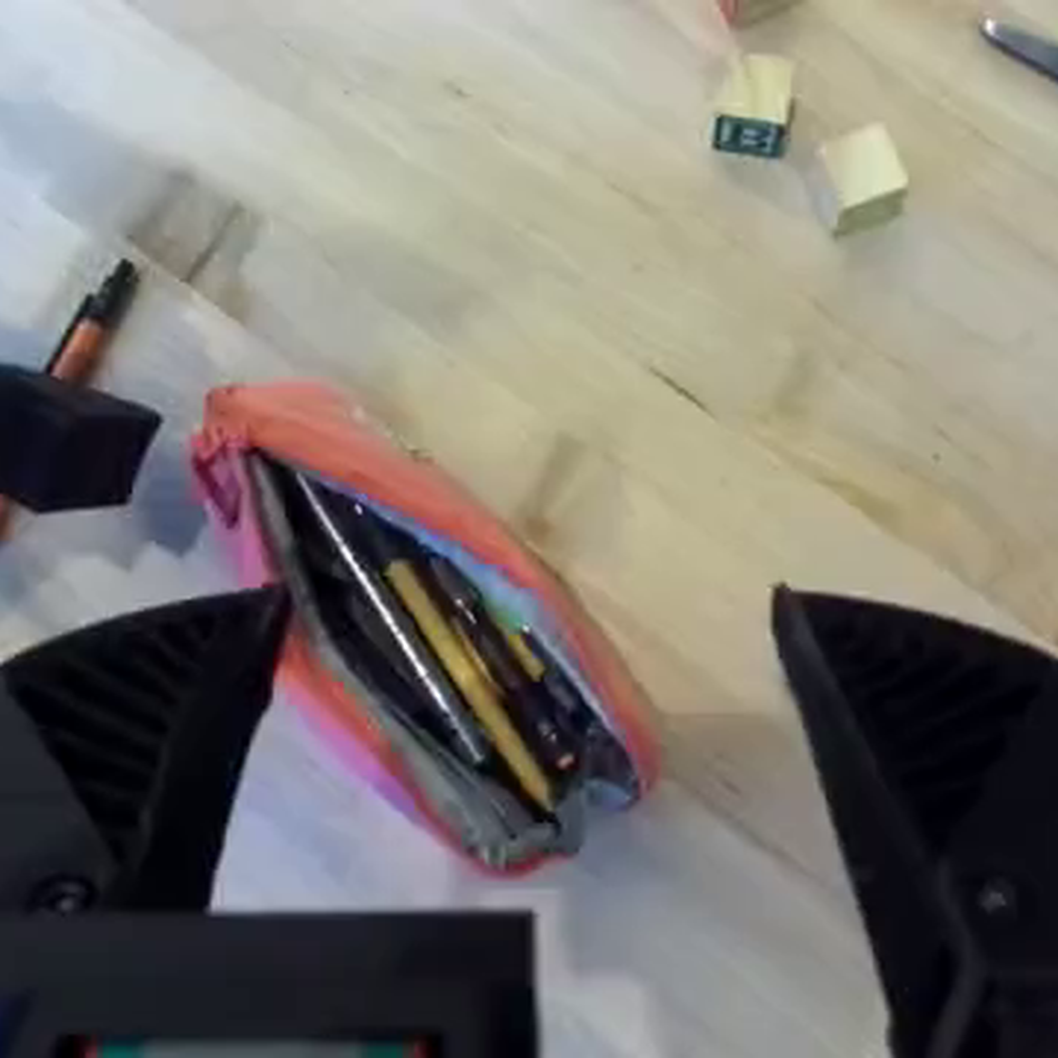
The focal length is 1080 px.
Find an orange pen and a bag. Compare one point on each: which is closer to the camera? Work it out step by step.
Orange pen: at (101, 312), depth: about 48.6 cm
Bag: at (454, 671), depth: about 40.7 cm
Depths: 40.7 < 48.6
Closer: bag
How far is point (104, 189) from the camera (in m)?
0.503
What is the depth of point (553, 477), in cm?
45.9
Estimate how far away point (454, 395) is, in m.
0.470
